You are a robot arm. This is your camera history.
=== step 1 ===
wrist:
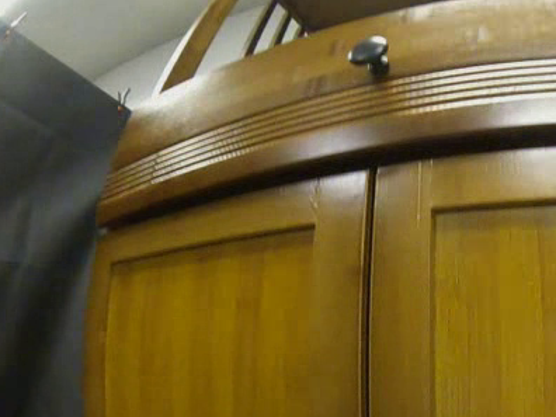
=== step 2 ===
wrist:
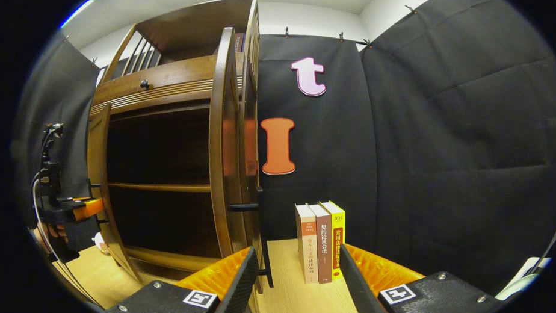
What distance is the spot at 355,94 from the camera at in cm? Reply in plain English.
The spot at 355,94 has a depth from the camera of 100.1 cm.
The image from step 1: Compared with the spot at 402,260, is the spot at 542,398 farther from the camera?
no
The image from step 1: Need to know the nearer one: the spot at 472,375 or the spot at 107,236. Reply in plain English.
In the depth comparison of the spot at 472,375 and the spot at 107,236, the closer one is the spot at 472,375.
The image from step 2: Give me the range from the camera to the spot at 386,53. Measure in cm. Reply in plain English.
Looking through the camera, the spot at 386,53 is about 86.6 cm away.
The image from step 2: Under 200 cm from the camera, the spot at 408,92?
yes
